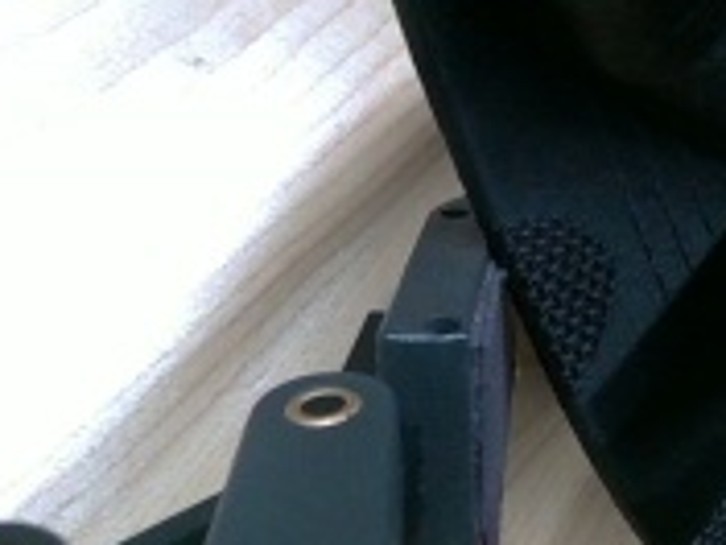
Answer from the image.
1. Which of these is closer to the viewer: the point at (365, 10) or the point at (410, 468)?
the point at (410, 468)
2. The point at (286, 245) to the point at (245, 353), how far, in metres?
0.028m
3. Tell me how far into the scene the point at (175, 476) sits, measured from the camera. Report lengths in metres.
0.178m
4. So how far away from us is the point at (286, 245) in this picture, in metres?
0.208m
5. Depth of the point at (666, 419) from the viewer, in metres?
0.104m
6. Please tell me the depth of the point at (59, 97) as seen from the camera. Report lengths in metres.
0.213m
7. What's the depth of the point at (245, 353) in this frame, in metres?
0.193m
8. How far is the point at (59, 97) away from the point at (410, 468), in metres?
0.161m
